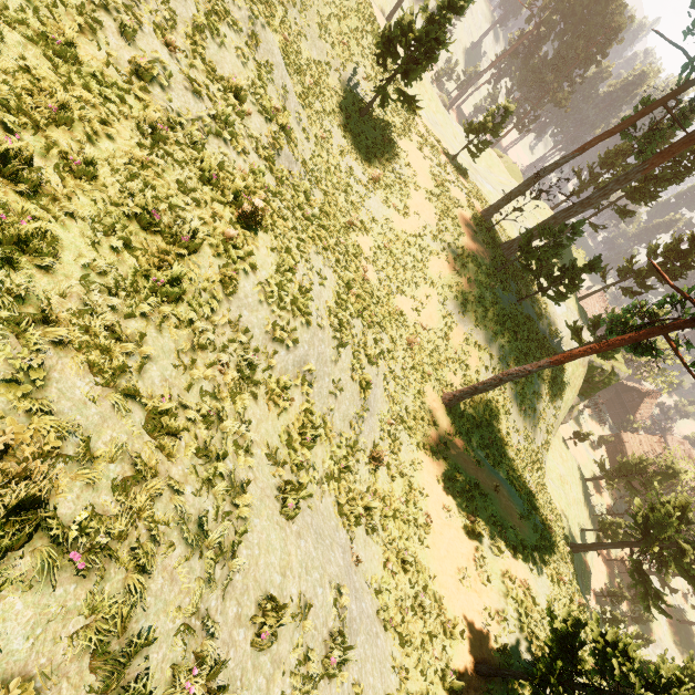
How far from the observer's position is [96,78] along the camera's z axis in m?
6.30

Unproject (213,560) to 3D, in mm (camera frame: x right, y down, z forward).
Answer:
(-1578, 2505, 4175)

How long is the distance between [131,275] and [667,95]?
33747mm

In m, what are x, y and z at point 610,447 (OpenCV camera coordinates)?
(48.80, 18.58, 65.35)

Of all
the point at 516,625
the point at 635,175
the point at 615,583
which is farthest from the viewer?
the point at 615,583

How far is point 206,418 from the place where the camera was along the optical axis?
534 centimetres

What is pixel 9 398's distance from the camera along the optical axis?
293 cm

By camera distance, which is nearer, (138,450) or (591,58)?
(138,450)

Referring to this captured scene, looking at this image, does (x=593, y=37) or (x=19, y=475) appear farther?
(x=593, y=37)

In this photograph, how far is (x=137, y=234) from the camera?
5762 millimetres

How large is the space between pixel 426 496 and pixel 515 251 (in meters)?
24.5

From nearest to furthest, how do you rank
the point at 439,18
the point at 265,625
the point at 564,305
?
the point at 265,625 → the point at 439,18 → the point at 564,305

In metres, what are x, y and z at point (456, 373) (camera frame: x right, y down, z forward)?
(6.79, 1.62, 21.97)

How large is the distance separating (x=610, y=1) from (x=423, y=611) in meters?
98.7

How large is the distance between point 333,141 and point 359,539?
20.5 m

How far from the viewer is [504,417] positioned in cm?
2393

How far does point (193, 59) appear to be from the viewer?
9099 millimetres

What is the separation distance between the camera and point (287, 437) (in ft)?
26.4

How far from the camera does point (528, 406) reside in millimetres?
27138

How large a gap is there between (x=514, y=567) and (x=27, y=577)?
53.8ft

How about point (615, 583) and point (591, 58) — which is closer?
point (615, 583)

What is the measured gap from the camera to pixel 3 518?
99.2 inches

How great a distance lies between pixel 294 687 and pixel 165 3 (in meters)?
14.0
